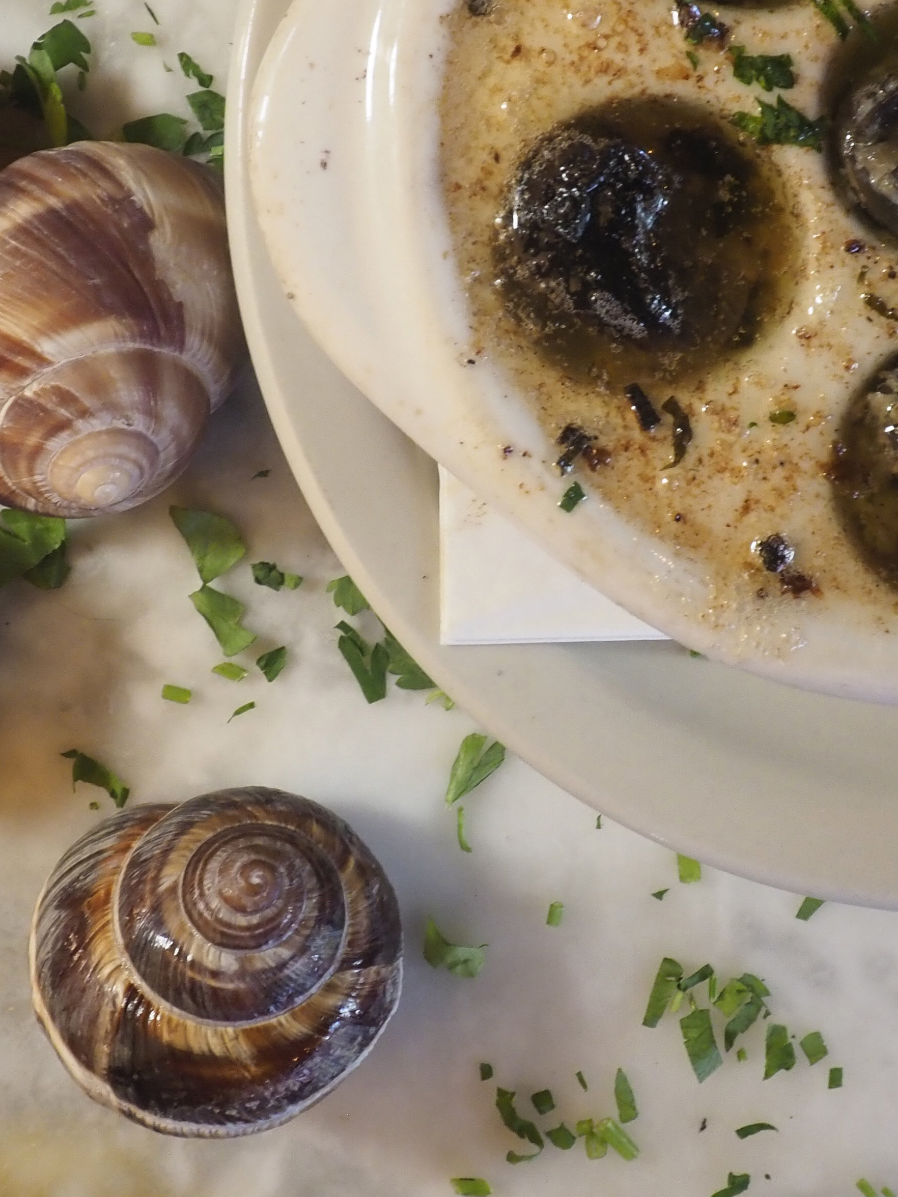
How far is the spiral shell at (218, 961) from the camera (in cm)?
23.4
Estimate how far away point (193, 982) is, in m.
0.22
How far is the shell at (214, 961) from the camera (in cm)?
23.4
